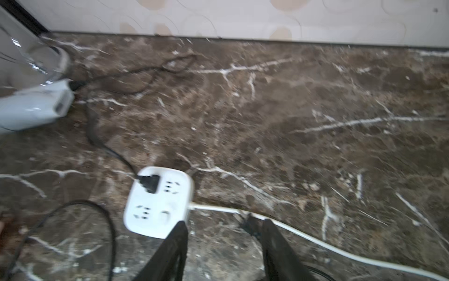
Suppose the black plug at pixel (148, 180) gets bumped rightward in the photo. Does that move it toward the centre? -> yes
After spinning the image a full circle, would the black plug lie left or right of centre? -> left
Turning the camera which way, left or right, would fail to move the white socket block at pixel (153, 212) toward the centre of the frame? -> right
